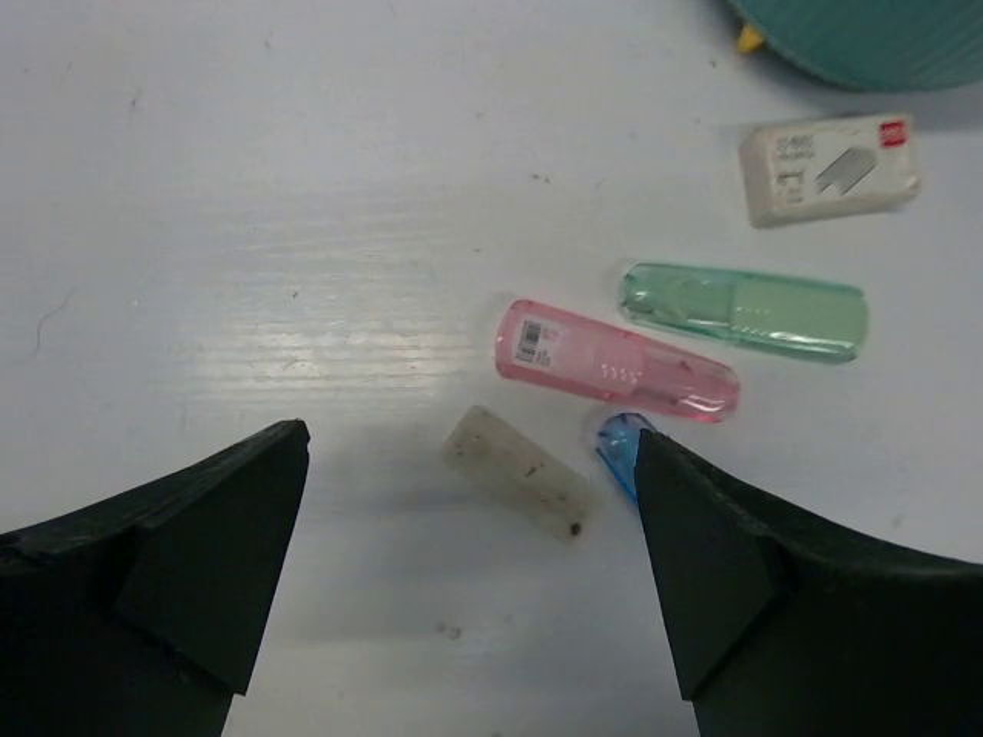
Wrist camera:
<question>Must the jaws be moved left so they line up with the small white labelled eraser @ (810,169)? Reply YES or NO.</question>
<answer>NO.</answer>
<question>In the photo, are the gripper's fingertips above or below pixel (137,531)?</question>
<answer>Above.</answer>
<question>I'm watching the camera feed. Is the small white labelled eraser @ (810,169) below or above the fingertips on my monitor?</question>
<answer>Above.</answer>
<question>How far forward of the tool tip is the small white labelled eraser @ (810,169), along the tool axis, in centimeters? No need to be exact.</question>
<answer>~10 cm.</answer>
